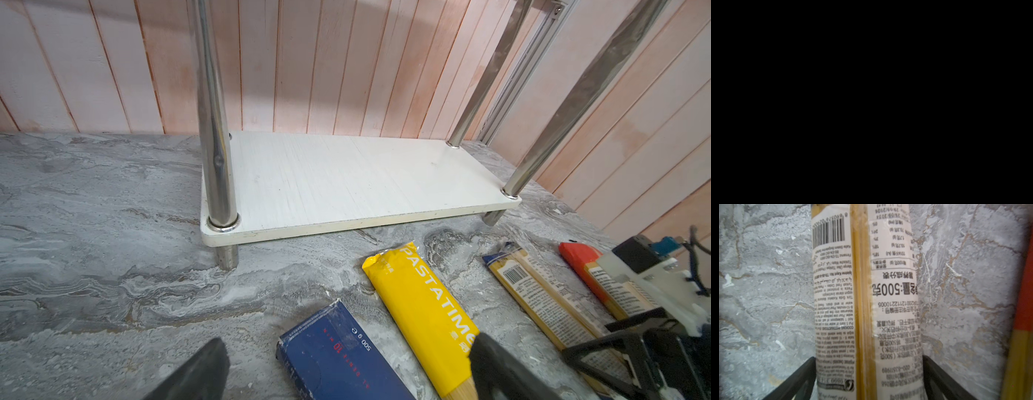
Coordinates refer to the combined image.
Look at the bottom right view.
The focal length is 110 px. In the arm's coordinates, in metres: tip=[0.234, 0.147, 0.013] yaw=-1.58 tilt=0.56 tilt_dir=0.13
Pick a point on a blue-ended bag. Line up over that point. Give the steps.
Blue-ended bag: at (865, 288)
Going straight down, the gripper lands at: (867, 362)
Error right in the picture ≈ 0.000 m
Error up in the picture ≈ 0.056 m
Picture right, in the arm's axes = (cos(yaw), sin(yaw)) = (cos(-1.58), sin(-1.58)) = (-0.009, -1.000)
Picture up, in the arm's axes = (-sin(yaw), cos(yaw)) = (1.000, -0.009)
Move = error right * picture right + error up * picture up = 0.000 * (-0.009, -1.000) + 0.056 * (1.000, -0.009) = (0.056, -0.001) m
Target = tip + move = (0.234, 0.147) + (0.056, -0.001) = (0.290, 0.146) m
Distance to move = sqrt(0.056^2 + (-0.001)^2) = 0.056 m
Lined up before the move (within 0.02 m)? 0.056 >= 0.02, so no
